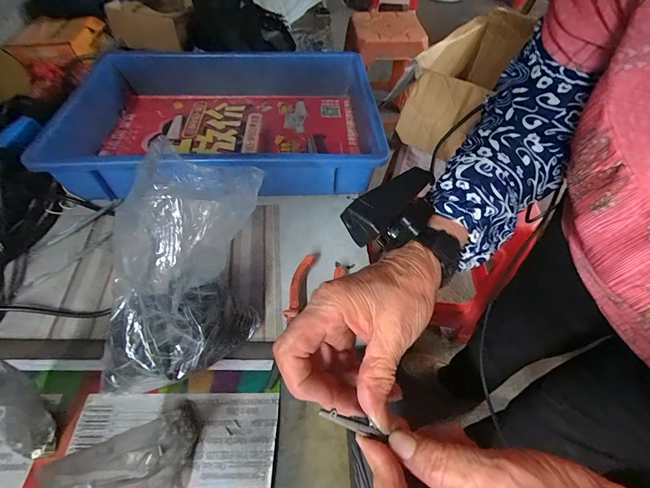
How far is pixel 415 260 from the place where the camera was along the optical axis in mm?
209

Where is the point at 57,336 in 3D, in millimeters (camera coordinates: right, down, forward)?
(-276, 96, 326)

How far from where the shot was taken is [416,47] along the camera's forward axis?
123.9 cm

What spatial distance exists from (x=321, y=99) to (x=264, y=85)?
0.109 metres

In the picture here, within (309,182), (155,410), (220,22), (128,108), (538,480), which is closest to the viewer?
(538,480)

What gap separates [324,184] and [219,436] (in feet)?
1.008

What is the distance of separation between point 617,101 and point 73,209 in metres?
0.561

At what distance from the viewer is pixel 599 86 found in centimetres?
19.7

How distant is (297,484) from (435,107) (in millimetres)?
497

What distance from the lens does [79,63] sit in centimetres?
55.0

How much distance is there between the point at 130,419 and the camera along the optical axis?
0.282 metres

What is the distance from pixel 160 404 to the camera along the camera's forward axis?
0.954 ft

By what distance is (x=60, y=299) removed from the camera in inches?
13.82

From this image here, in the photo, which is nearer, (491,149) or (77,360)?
(491,149)

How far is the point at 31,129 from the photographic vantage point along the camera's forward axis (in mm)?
419

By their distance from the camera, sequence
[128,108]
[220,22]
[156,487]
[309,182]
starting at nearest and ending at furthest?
1. [156,487]
2. [309,182]
3. [128,108]
4. [220,22]

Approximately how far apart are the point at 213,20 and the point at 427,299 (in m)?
0.761

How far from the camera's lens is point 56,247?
0.389 m

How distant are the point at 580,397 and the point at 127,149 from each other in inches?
29.05

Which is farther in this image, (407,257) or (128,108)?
(128,108)

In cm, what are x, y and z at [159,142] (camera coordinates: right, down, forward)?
(-25.8, -15.8, 49.5)

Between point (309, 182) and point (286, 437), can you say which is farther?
point (309, 182)

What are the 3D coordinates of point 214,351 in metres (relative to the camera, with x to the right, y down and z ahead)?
(-0.098, 0.096, 0.283)
